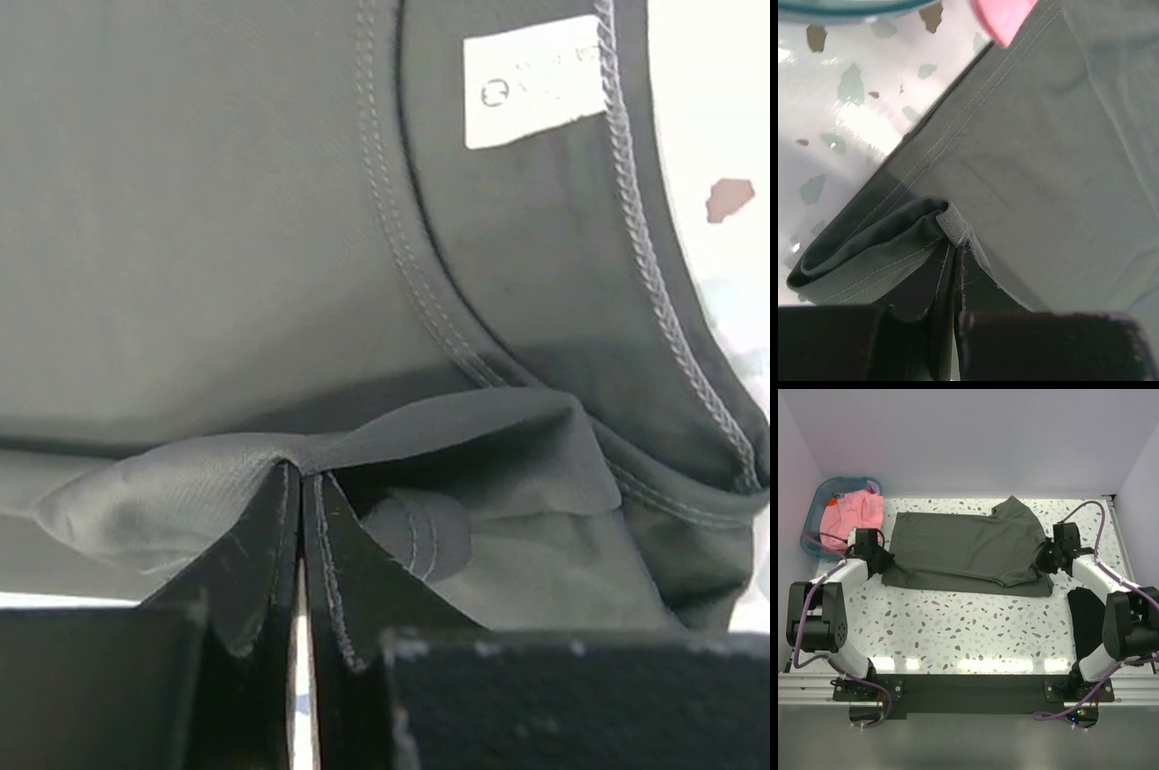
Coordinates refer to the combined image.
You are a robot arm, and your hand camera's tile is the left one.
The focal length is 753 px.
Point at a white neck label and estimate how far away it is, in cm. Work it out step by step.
Pixel: (536, 83)
Edge pixels: (464, 95), (598, 69)
Size in pixels = √((598 - 464)² + (95 - 69)²) = 136 px
Real size ≈ 3.1 cm
Distance from the camera = focal length · real size / size in pixels = 753 · 3.1 / 136 = 17.2 cm
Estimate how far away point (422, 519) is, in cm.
18.2
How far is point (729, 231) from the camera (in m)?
0.168
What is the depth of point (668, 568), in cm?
19.0
